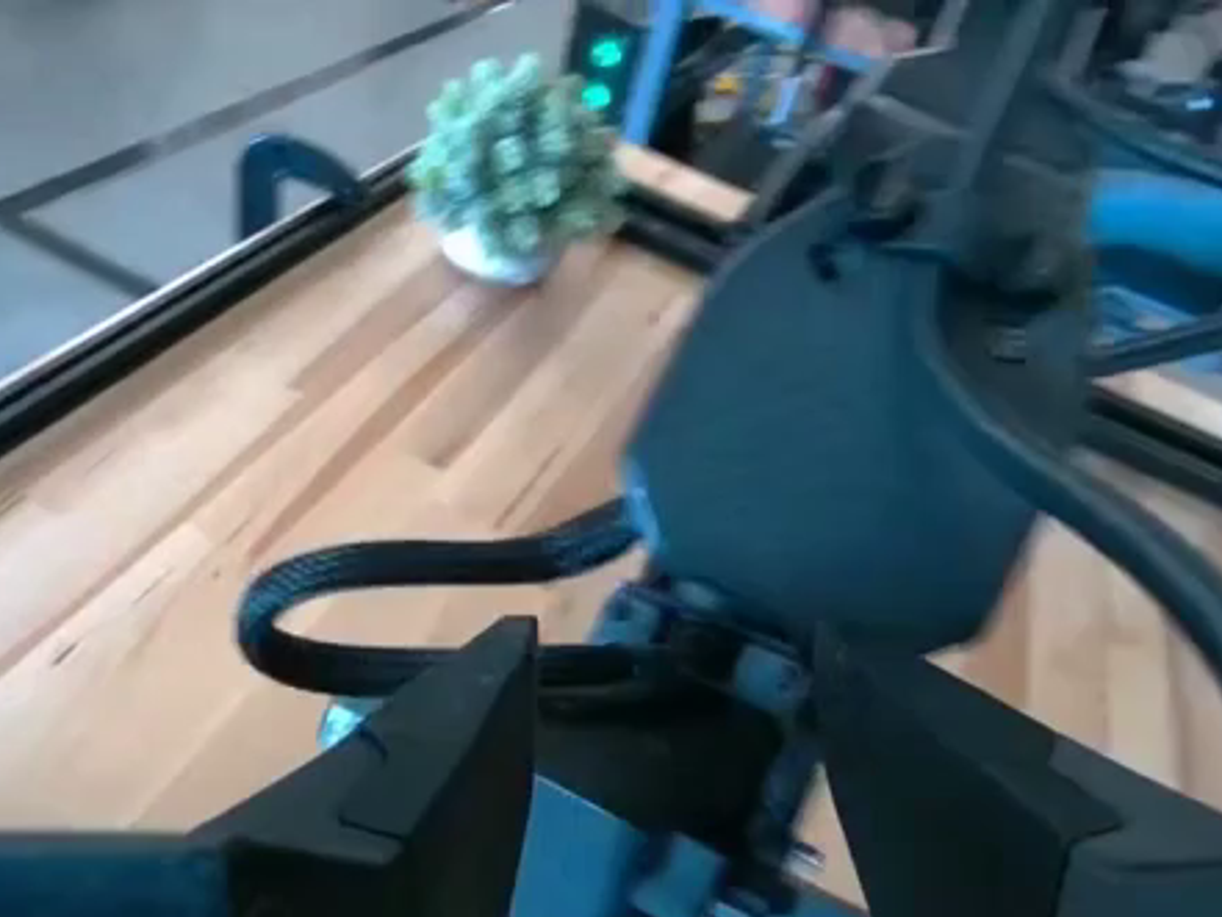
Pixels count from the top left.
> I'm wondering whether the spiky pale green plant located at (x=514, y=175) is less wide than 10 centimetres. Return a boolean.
false
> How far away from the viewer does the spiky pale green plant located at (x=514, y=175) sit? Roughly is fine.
23 inches
